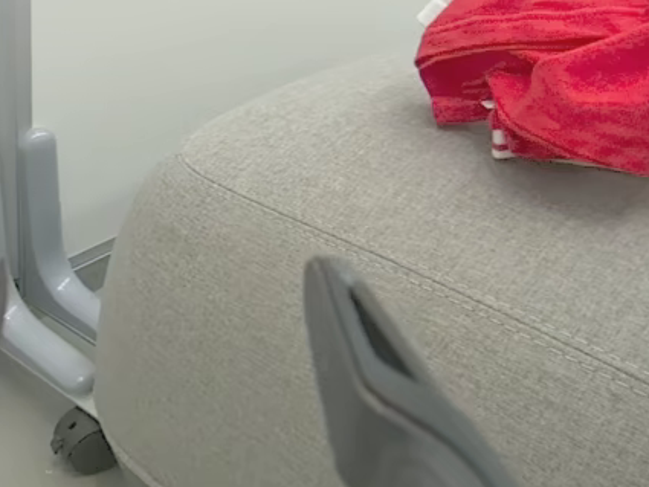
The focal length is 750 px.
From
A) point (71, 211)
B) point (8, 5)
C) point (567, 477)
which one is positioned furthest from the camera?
point (71, 211)

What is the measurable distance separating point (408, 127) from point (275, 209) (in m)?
0.098

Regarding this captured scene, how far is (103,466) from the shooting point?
62.2cm

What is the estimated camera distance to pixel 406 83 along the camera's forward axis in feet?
1.686

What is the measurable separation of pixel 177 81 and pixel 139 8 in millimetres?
110

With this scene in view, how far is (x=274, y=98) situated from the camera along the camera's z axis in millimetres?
503

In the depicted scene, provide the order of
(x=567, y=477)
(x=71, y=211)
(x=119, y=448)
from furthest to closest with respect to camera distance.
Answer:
(x=71, y=211)
(x=119, y=448)
(x=567, y=477)

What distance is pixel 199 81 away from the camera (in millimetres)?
841

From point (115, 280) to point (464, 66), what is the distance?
0.239 metres

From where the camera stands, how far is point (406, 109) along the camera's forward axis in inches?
18.64

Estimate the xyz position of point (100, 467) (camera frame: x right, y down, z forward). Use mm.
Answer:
(-188, 194, 620)

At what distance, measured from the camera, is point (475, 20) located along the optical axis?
0.415 m

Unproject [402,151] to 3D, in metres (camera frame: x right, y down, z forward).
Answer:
(0.041, -0.050, 0.429)

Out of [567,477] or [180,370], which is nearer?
[567,477]

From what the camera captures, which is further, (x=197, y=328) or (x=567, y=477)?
(x=197, y=328)

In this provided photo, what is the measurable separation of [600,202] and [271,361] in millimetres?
175

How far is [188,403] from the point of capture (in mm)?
435

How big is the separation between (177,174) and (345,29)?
27.57 inches

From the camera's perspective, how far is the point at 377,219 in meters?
0.390

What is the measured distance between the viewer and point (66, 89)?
66.7cm

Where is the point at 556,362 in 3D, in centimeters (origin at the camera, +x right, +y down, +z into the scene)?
(9.3, 4.9, 34.0)

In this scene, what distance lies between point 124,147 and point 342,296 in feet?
2.316

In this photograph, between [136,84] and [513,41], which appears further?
[136,84]
